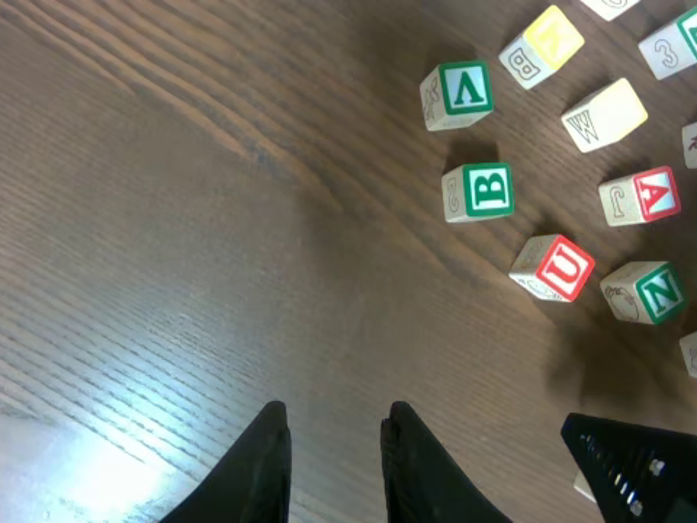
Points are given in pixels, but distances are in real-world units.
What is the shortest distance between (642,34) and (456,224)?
7.59 inches

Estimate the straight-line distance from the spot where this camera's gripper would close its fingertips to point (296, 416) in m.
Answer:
0.193

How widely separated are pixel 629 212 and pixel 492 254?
0.089 m

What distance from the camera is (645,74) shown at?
0.330m

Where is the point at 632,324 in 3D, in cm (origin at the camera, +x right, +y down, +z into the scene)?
(19.2, 4.3, 32.4)

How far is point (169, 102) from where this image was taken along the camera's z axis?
0.267 m

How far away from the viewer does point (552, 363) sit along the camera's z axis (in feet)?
1.022

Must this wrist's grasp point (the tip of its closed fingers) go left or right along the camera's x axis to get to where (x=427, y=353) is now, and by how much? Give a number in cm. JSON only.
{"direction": "right", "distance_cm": 5.3}

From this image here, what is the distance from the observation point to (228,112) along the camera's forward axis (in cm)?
27.3

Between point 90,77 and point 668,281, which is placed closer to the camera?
point 90,77

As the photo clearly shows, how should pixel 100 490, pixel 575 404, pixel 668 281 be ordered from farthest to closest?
pixel 575 404
pixel 668 281
pixel 100 490

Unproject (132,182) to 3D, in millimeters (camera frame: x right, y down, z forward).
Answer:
(-122, -45, 262)

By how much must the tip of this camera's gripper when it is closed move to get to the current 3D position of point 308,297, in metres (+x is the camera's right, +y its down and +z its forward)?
(-0.020, -0.013, 0.185)

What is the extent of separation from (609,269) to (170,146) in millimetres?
291

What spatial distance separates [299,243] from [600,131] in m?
0.198

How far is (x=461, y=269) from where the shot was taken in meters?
0.300

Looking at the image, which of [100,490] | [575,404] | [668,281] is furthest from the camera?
[575,404]

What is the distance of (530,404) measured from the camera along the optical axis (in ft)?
1.011

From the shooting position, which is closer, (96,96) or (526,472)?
(96,96)

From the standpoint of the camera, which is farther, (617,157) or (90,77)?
(617,157)

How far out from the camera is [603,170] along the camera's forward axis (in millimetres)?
322

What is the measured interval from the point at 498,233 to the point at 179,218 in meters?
0.197

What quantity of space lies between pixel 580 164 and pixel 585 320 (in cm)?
10.4

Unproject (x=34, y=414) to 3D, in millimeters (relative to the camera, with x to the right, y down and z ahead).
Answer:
(-172, 84, 249)

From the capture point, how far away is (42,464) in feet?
0.819

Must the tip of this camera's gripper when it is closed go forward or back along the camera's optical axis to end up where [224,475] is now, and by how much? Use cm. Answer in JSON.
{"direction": "back", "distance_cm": 3.0}

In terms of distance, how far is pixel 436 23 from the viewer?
300 millimetres
